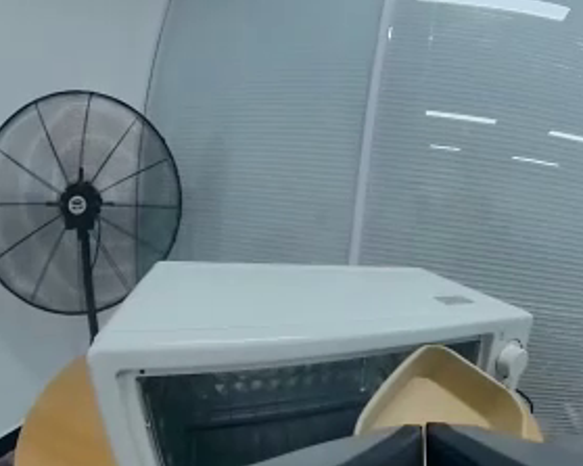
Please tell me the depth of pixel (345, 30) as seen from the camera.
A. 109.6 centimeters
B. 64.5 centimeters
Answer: A. 109.6 centimeters
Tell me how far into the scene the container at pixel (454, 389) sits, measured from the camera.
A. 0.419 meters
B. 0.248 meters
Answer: B. 0.248 meters
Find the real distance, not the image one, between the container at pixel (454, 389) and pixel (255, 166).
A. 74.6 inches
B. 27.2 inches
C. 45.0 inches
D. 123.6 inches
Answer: C. 45.0 inches
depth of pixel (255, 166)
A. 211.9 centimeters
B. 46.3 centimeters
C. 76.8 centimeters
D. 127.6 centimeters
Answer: D. 127.6 centimeters
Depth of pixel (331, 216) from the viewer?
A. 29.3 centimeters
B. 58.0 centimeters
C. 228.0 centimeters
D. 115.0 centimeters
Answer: D. 115.0 centimeters
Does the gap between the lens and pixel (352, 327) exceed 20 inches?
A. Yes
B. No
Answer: B. No
